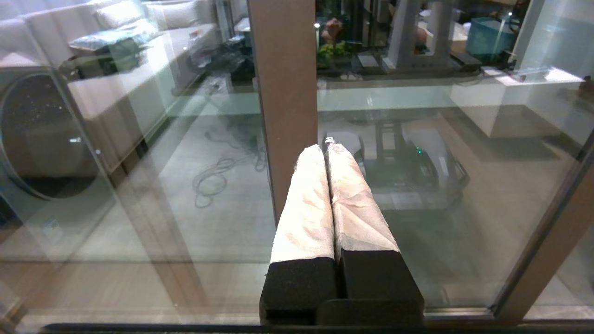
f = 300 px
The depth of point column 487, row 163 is 23 inches.
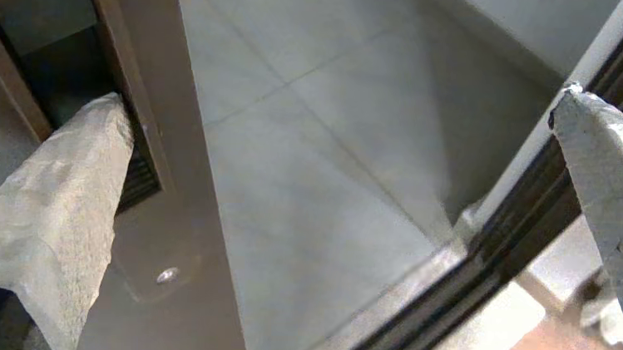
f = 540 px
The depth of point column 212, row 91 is 60 inches.
